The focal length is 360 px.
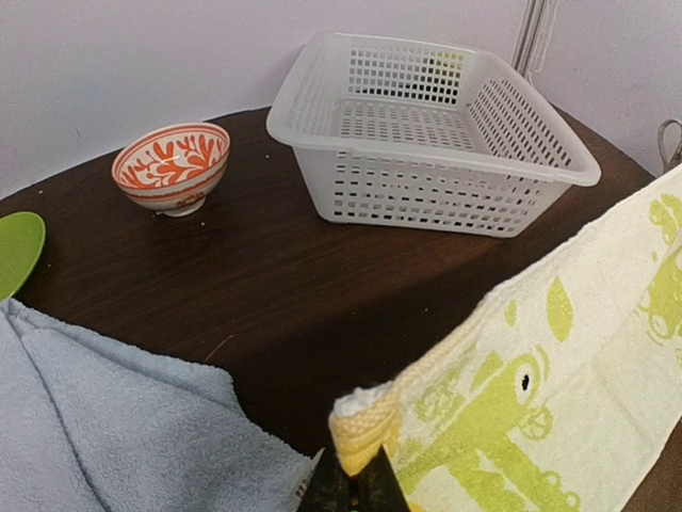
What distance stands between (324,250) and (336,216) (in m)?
0.031

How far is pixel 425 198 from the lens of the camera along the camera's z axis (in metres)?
0.271

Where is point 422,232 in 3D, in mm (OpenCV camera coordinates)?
(66, -31, 320)

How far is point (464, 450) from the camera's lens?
189mm

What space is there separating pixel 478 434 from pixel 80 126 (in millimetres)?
560

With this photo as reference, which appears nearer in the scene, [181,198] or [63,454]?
[63,454]

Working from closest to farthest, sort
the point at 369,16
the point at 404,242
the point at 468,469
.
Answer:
the point at 468,469 < the point at 404,242 < the point at 369,16

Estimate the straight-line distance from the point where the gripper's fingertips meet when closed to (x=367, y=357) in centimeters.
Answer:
14.4

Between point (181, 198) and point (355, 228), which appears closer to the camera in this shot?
point (181, 198)

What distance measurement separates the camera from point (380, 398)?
7.9 centimetres

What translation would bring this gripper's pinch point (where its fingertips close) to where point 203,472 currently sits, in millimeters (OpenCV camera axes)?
(-73, 47, 52)

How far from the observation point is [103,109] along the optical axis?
37.4cm

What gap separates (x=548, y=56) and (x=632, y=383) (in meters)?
0.741

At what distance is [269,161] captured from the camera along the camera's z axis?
381mm

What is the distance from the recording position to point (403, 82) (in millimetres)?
477

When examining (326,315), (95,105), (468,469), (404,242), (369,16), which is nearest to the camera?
(468,469)

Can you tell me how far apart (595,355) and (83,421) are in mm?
353

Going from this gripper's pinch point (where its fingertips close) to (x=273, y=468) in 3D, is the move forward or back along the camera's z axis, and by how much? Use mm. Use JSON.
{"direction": "forward", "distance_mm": 74}

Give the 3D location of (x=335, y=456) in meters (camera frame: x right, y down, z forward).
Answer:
(-0.004, 0.046, 0.079)

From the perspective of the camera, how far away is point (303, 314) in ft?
0.839

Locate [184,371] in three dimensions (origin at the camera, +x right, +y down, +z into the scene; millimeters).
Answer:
(-103, 65, 201)

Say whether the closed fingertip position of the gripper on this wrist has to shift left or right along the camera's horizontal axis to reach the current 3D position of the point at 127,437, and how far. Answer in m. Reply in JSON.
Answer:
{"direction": "left", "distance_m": 0.118}

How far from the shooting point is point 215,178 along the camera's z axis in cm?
28.8

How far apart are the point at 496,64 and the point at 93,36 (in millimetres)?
532

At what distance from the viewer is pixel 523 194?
0.833 feet

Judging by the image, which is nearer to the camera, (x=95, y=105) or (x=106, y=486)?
(x=106, y=486)

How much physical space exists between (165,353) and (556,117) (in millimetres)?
396
